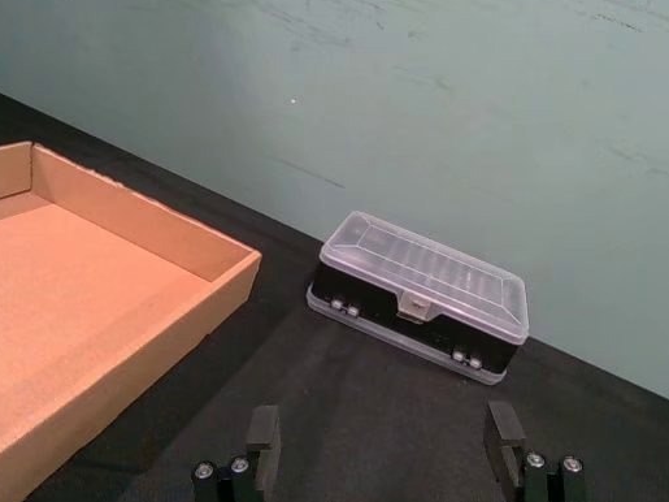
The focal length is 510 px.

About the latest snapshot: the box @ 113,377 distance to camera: 22.9 centimetres
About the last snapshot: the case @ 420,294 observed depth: 35.1 centimetres
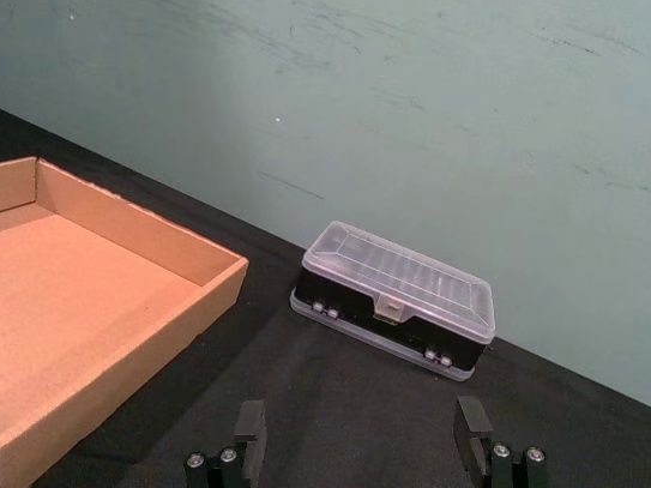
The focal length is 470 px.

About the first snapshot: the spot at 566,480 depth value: 12.8 centimetres
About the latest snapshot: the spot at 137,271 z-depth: 35.7 centimetres
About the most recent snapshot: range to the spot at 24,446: 18.5 centimetres
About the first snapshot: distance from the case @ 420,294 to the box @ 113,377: 20.0 centimetres
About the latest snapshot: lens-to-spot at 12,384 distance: 23.9 centimetres
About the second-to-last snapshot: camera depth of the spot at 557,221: 65.0 centimetres
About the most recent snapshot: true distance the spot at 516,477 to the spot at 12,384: 24.0 centimetres
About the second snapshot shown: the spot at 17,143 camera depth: 47.9 centimetres
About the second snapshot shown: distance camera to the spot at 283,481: 24.4 centimetres
